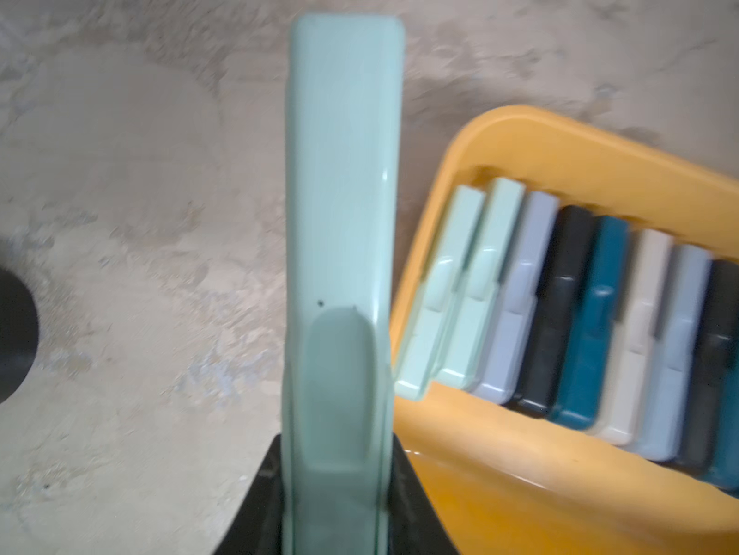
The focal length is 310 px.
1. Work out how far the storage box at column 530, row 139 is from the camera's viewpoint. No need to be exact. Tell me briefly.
Around 0.21 meters.
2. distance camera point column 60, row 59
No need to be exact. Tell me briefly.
0.23 meters from the camera.
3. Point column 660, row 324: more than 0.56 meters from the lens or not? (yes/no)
no
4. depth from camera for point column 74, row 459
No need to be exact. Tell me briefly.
Approximately 0.21 meters.
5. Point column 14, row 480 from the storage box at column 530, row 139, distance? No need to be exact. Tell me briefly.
Approximately 0.42 meters.
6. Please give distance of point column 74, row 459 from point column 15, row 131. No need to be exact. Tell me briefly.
0.25 meters or so.
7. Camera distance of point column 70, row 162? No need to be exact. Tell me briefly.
Maybe 0.22 meters.
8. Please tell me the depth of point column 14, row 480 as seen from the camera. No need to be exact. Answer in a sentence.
Point column 14, row 480 sits about 0.20 meters away.
